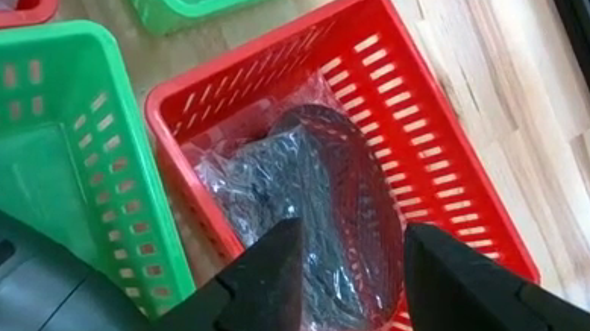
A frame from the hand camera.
1. What's the approach distance from the fingertips to the wrapped dark disc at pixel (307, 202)?
roughly 6.9 cm
2. Tell me if the tool tip is pointed at the wrapped dark disc with no more than 1 cm of miss. Yes or no?
no
